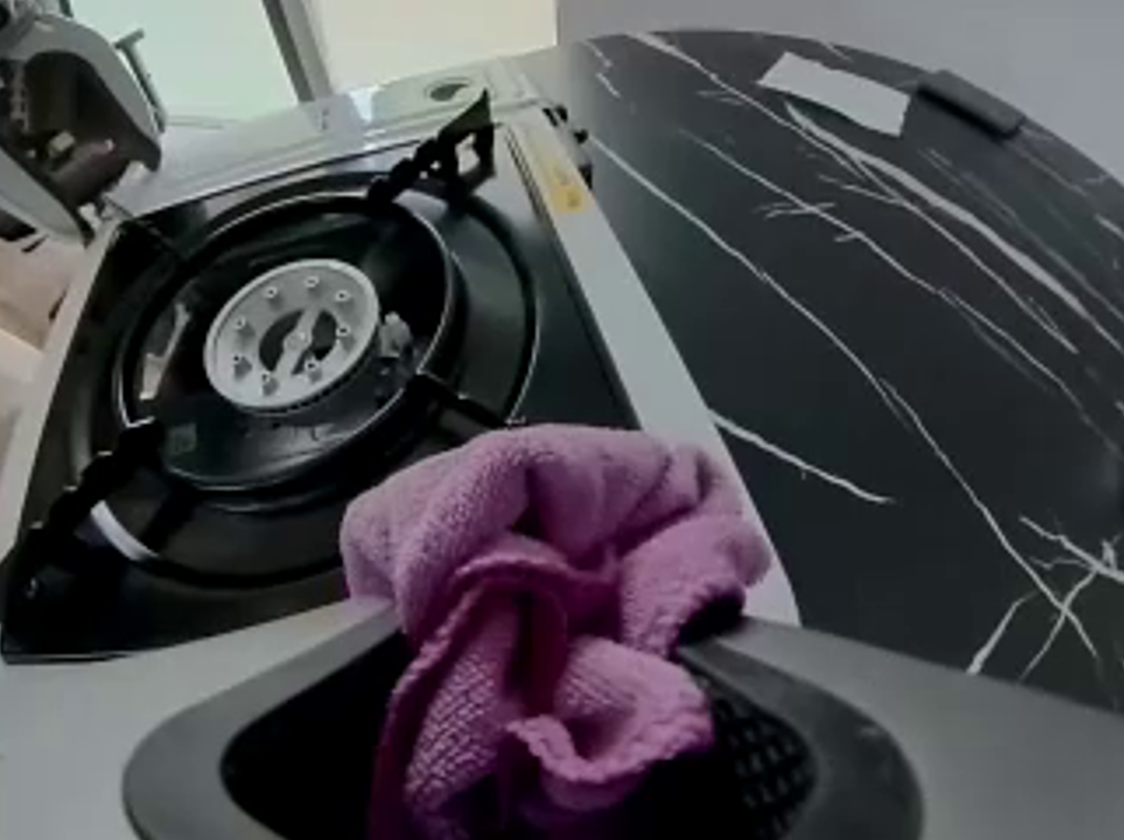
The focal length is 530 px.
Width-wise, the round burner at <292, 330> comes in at 7.0 centimetres.
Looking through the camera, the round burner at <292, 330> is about 19.3 centimetres away.
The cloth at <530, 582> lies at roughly 8.4 centimetres from the camera.
